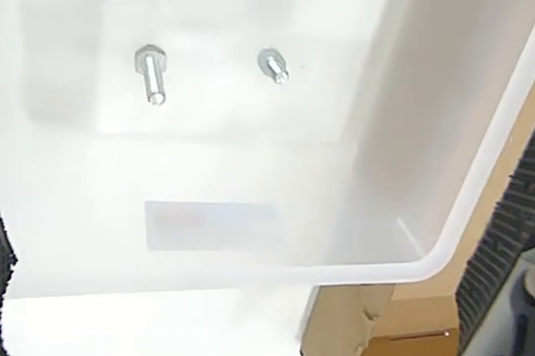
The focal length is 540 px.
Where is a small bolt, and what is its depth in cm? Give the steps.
Pixel: (148, 58)
Edge pixels: (151, 45), (151, 103)
Size in pixels = 103 - 45 = 58 px
Actual size ≈ 2.7 cm
Distance = focal length × actual size / size in pixels = 540 × 2.7 / 58 = 25.1 cm
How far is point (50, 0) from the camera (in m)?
0.230
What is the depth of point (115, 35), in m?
0.245
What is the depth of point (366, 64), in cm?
28.3
